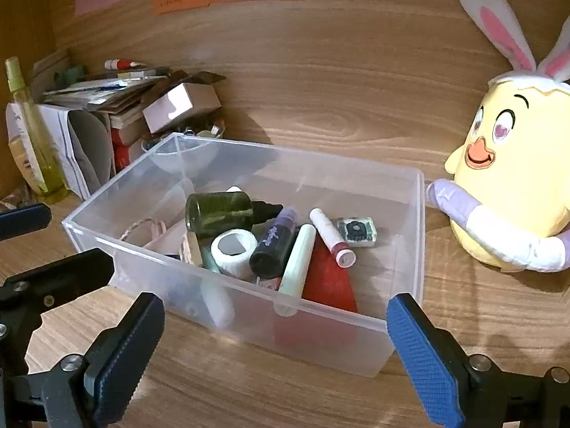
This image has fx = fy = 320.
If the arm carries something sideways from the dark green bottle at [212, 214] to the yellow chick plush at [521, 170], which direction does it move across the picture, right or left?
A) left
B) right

B

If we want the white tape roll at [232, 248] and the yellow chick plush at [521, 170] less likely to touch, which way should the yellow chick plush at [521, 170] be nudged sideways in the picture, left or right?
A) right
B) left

A

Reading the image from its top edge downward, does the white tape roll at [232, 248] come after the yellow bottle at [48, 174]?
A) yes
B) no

A

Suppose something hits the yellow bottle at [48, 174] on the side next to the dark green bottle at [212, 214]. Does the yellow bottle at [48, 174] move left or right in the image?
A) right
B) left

B

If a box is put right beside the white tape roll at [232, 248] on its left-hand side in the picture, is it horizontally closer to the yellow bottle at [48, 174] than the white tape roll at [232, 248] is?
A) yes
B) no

A

